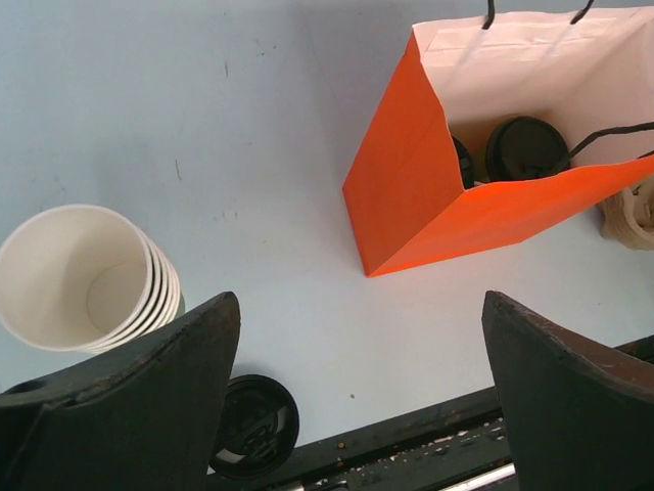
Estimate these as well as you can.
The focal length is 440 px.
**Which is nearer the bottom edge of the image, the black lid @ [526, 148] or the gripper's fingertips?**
the gripper's fingertips

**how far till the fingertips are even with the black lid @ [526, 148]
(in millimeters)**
approx. 259 mm

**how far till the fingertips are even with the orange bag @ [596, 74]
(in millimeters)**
approx. 285 mm

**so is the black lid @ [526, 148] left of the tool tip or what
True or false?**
false

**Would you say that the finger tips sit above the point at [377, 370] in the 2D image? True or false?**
true

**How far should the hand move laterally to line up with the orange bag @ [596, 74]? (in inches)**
8.2 in right

